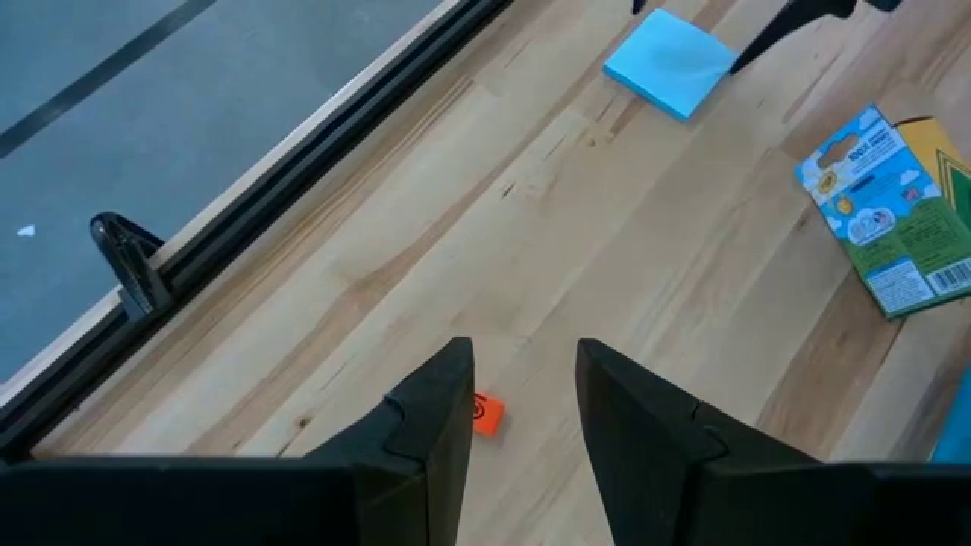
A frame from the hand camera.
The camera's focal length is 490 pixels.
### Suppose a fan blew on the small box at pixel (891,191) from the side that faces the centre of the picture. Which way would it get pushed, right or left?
right

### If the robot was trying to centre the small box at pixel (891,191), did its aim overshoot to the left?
yes

